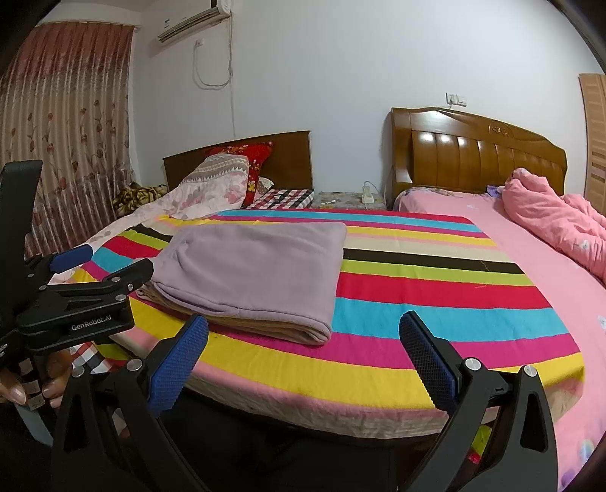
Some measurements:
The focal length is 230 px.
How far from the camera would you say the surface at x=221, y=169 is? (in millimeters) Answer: 1436 millimeters
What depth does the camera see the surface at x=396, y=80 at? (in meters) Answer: 1.301 meters
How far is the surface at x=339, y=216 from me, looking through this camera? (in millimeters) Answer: 632 millimeters
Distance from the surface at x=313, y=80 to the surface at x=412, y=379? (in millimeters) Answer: 1890 millimeters
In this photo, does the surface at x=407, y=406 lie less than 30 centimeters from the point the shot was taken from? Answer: yes
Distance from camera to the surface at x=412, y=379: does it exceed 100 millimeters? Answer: yes
